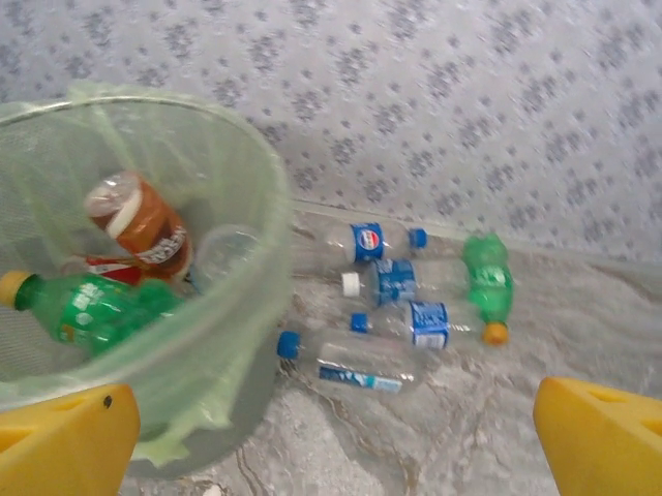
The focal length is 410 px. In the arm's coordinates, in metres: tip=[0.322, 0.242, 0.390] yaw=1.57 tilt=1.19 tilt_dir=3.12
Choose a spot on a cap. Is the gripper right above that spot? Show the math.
Cap: pixel (291, 340)
Going straight down, the gripper lands: below the picture
Offset right in the picture ≈ -0.035 m
Offset up in the picture ≈ 0.201 m
Picture right, in the arm's axes = (cos(yaw), sin(yaw)) = (cos(1.57), sin(1.57)) = (0.001, 1.000)
Picture up, in the arm's axes = (-sin(yaw), cos(yaw)) = (-1.000, 0.001)
Move = offset right × picture right + offset up × picture up = -0.035 × (0.001, 1.000) + 0.201 × (-1.000, 0.001) = (-0.201, -0.035) m
Target = tip + move = (0.322, 0.242) + (-0.201, -0.035) = (0.121, 0.207) m
Length of the move = √((-0.201)² + (-0.035)²) = 0.204 m
Lined up (within 0.02 m)? 0.204 ≥ 0.02, so no
